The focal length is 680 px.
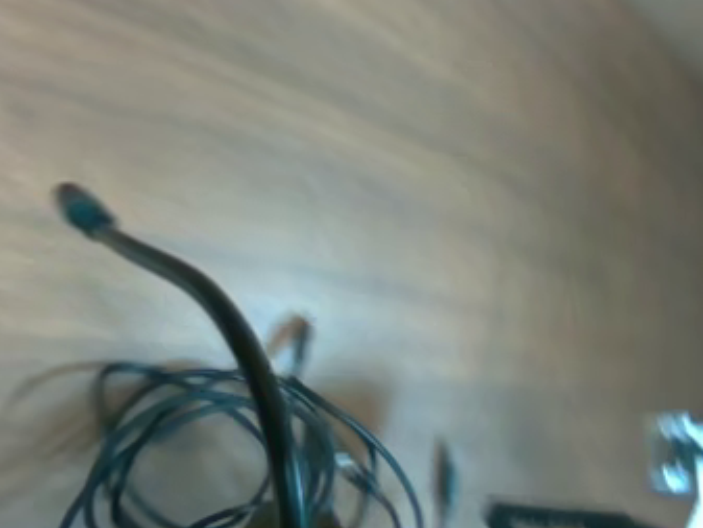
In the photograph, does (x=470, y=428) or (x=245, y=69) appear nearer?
(x=245, y=69)

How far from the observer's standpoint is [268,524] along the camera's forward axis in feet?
0.273

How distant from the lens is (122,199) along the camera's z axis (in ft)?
0.961

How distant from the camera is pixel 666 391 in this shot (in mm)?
786

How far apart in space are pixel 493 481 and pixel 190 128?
0.351 meters

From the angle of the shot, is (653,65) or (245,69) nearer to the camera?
(245,69)

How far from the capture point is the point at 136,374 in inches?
11.60

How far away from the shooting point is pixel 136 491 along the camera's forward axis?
29.3 centimetres

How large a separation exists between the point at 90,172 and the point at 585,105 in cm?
49.1

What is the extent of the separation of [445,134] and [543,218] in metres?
0.146

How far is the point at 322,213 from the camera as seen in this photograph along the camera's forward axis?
0.385m

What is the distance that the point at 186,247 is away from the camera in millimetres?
317

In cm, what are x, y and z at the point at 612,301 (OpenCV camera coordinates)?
(25.2, 3.7, 67.7)

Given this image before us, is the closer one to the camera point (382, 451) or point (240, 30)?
point (240, 30)

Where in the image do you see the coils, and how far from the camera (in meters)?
[174,489], 0.307 meters

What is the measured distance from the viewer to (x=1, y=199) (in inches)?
10.01

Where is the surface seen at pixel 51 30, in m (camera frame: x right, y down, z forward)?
(-0.123, -0.095, 0.272)

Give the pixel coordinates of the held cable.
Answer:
[228,332]

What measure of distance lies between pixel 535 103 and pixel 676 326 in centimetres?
39.0
